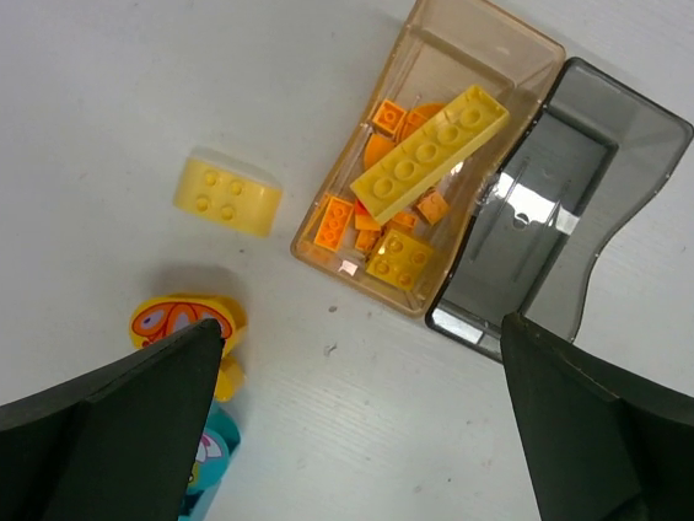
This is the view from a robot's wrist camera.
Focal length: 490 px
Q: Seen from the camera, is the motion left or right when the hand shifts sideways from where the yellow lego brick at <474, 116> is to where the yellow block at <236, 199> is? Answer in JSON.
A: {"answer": "left"}
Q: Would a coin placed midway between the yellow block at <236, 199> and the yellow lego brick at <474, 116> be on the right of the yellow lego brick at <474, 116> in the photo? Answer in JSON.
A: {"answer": "no"}
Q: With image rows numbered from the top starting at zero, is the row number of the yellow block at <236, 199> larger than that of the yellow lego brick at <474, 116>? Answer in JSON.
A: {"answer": "yes"}
